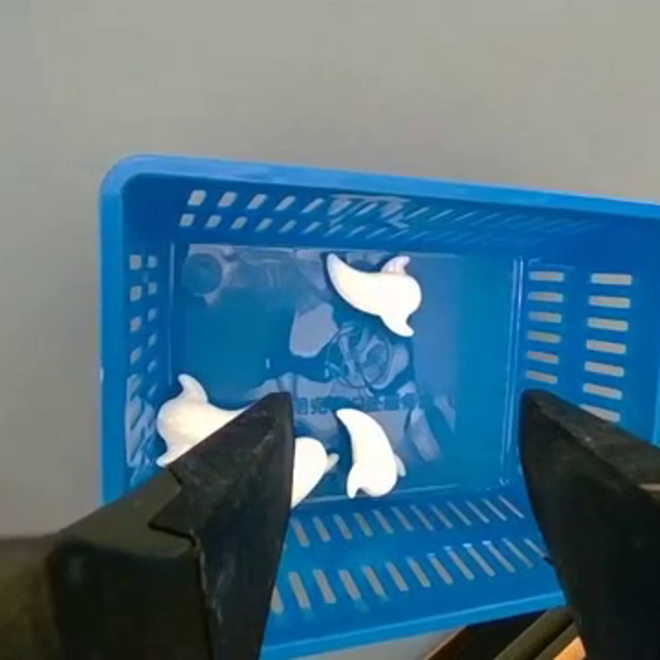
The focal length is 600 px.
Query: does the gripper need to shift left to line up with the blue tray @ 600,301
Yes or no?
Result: No.
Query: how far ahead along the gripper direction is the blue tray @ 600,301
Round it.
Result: Approximately 8 cm.
